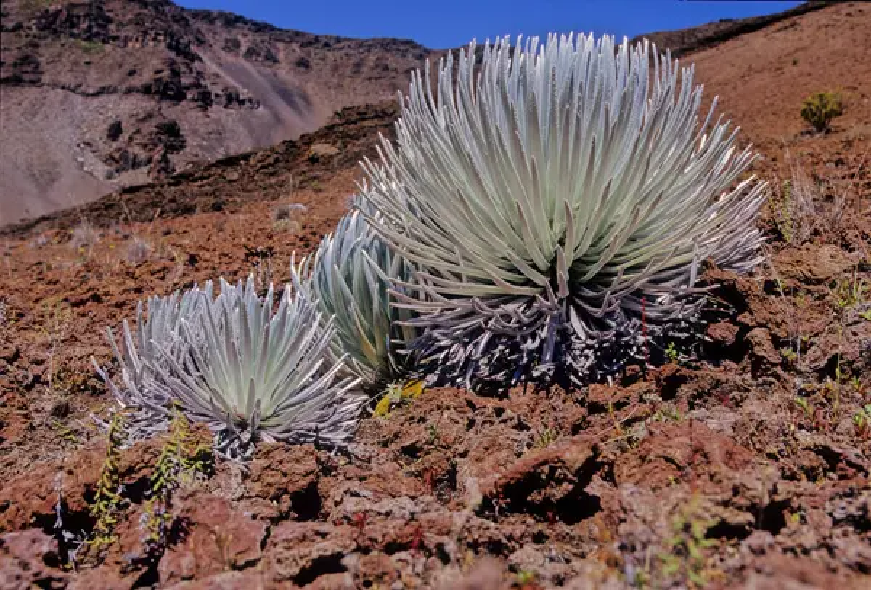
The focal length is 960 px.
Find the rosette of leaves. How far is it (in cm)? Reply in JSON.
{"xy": [559, 207], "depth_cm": 137.5}
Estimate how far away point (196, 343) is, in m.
1.316
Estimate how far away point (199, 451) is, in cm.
118.6
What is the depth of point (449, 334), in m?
1.404
